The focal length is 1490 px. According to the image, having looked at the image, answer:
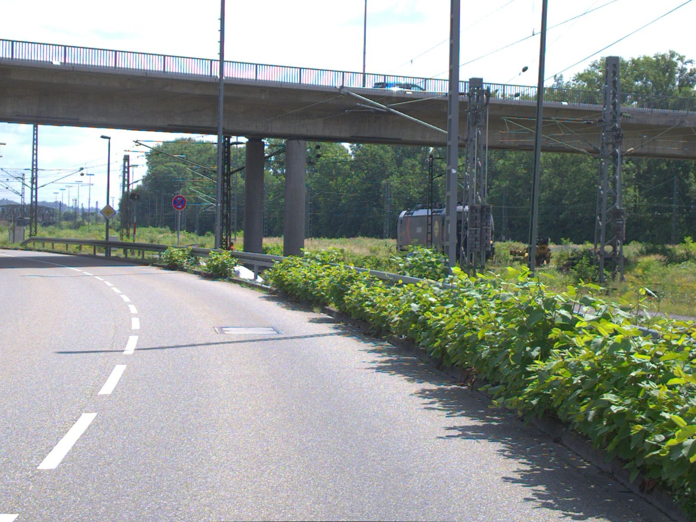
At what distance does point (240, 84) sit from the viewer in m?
64.9

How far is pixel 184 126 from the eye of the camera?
74809mm

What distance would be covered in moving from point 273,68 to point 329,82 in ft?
17.3

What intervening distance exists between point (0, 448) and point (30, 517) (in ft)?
8.62

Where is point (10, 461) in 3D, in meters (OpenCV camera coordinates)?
(-2.25, 1.33, 9.88)

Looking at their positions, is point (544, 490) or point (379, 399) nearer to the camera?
point (544, 490)

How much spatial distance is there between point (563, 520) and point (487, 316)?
233 inches

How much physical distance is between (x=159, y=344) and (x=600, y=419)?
11.6m

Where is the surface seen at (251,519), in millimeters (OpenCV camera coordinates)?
(-515, 1367, 7928)

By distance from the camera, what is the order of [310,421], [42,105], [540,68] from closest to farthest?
[310,421], [540,68], [42,105]

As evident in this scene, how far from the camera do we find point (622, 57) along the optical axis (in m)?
59.6

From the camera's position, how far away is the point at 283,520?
311 inches

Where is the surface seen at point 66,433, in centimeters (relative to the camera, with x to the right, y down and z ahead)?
(-212, 129, 1118)

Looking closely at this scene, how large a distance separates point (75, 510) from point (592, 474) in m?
3.29

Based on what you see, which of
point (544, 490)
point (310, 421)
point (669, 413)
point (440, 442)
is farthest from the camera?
point (310, 421)

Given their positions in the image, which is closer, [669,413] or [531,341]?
[669,413]

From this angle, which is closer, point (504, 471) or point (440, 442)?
point (504, 471)

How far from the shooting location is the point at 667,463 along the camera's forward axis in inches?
301

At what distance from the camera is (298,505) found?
8.30 meters

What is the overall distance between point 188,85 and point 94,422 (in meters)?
52.5

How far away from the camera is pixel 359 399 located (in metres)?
13.4

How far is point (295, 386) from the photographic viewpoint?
14.5m

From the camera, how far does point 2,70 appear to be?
58.0 meters
